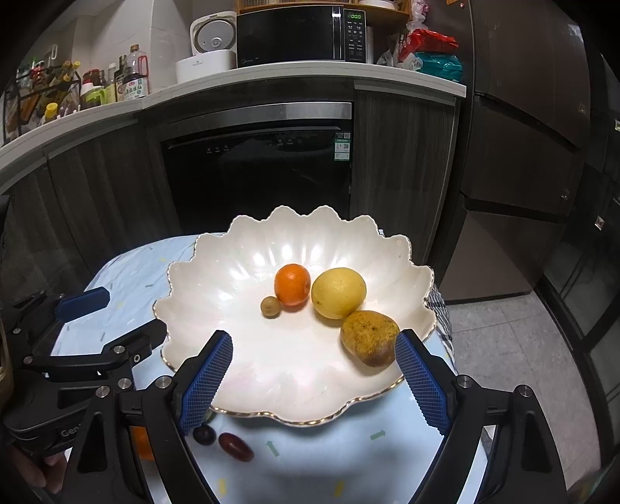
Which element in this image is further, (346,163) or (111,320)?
(346,163)

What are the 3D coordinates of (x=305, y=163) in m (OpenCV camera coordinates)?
(-0.024, -0.300, 0.649)

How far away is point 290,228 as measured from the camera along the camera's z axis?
34.0 centimetres

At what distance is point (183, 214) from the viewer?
739mm

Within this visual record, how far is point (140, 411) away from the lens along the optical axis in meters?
0.05

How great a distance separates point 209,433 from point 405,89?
0.80 metres

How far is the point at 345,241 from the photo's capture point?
0.33 meters

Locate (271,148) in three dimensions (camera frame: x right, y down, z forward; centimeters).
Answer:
(-12.1, -33.8, 61.6)

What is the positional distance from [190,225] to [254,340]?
2.260 feet

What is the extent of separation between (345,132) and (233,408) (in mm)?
669

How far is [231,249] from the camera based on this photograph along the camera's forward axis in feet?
1.02

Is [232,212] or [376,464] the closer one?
[376,464]

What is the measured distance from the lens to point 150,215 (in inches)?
24.84

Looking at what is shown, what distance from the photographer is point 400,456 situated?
14.4 cm

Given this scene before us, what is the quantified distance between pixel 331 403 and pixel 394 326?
84 millimetres

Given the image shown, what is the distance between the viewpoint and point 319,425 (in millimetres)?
176

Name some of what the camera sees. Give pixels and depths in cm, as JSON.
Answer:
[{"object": "bowl", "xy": [217, 287], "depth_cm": 28.7}, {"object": "red date", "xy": [235, 446], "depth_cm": 14.8}, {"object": "cloth", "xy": [329, 454], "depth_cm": 15.4}, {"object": "lemon", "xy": [338, 293], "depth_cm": 23.2}, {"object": "pear", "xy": [369, 337], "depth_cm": 19.2}, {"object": "dark fruit", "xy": [204, 434], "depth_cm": 15.6}]

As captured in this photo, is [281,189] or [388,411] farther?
[281,189]
